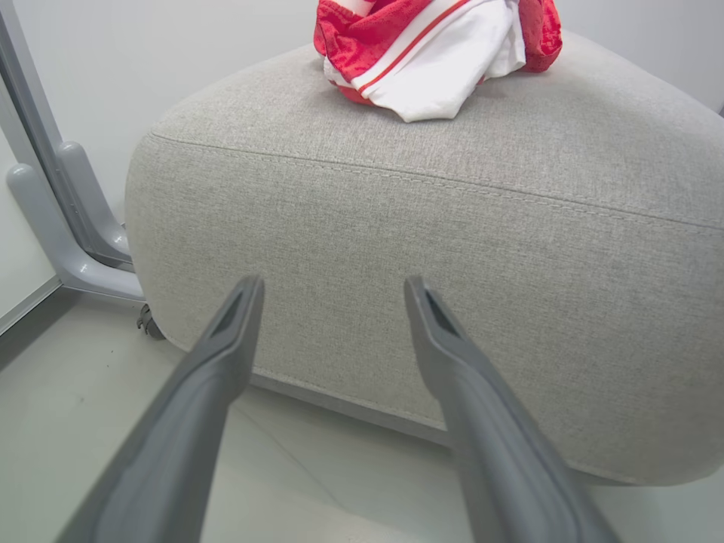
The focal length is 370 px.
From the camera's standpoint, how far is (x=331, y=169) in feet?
0.818

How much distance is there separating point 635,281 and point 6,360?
0.732 m

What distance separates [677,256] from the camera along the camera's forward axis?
8.32 inches

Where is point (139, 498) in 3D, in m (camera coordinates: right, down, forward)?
(-0.033, 0.034, 0.053)

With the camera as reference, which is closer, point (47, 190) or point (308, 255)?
point (308, 255)

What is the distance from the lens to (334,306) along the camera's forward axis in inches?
11.07

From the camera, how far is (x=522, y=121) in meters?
0.257

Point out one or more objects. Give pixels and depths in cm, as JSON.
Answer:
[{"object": "clothing", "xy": [429, 52], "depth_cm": 26.1}, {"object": "seat", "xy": [466, 227], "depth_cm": 23.2}]

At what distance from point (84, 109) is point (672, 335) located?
0.712 m

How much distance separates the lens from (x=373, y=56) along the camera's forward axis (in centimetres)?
26.2

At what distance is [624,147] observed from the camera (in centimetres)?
23.9

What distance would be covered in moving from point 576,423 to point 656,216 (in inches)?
6.22

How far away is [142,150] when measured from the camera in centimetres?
30.1

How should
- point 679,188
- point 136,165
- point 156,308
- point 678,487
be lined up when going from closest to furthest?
1. point 679,188
2. point 136,165
3. point 156,308
4. point 678,487

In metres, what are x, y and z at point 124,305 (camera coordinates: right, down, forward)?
(-0.395, 0.056, 0.593)

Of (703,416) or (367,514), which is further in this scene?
(367,514)

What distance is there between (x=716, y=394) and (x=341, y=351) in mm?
252

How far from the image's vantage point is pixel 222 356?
0.080 meters
